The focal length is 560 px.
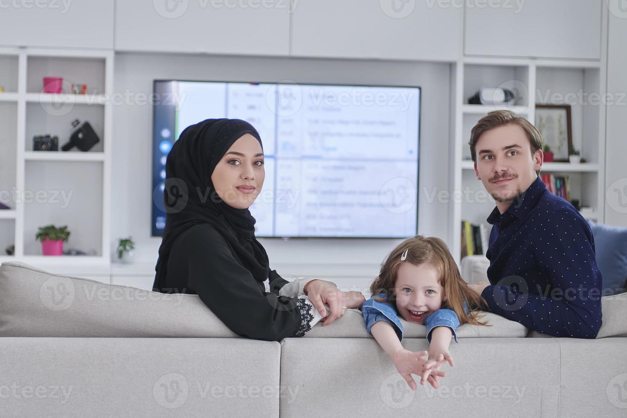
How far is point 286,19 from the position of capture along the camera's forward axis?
3.79m

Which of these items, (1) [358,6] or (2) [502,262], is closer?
(2) [502,262]

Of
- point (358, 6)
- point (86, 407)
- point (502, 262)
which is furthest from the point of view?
point (358, 6)

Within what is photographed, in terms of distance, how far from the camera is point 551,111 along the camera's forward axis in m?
4.29

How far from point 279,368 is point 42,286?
536mm

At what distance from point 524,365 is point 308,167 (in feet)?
9.73

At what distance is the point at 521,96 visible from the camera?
418cm

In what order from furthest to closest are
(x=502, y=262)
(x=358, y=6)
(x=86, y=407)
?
(x=358, y=6) > (x=502, y=262) > (x=86, y=407)

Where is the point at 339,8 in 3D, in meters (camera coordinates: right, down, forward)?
(0.18, -1.37, 3.83)

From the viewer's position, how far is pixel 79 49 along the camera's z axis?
372 centimetres

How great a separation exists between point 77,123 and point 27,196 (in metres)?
0.64

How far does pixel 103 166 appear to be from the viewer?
152 inches

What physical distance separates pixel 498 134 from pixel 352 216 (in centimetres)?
264

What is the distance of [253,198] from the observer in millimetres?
1600

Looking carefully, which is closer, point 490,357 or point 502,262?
point 490,357

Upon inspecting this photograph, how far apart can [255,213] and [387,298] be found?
2.70 m

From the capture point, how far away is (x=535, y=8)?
401 centimetres

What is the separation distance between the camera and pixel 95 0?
3693 millimetres

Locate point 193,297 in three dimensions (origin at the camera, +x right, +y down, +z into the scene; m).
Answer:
(-0.27, 0.20, 1.26)

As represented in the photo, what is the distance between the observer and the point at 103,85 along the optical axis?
4051 mm

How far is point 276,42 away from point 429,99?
1.25m

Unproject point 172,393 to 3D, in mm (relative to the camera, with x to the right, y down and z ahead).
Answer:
(-292, 381, 1155)

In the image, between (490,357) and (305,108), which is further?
(305,108)
